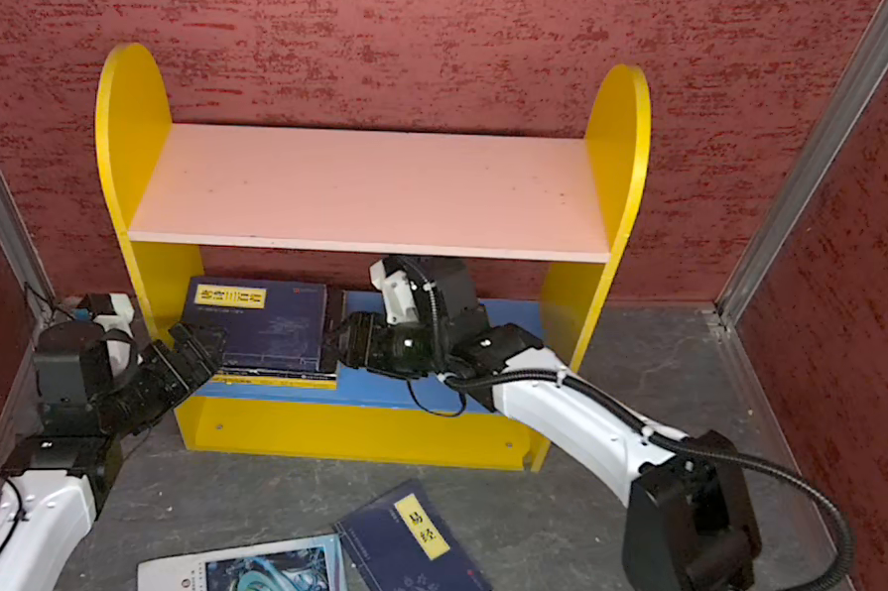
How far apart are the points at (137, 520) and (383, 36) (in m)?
0.72
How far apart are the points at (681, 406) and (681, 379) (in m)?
0.06
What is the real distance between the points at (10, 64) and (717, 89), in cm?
95.7
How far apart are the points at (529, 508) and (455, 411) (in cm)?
28.4
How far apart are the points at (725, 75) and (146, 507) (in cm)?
98.2
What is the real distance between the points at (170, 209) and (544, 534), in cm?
63.6
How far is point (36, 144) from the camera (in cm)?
105.5
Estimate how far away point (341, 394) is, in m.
0.94
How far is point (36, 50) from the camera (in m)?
0.94
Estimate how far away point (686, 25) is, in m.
0.92
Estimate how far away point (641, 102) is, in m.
0.67
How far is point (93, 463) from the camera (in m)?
0.61
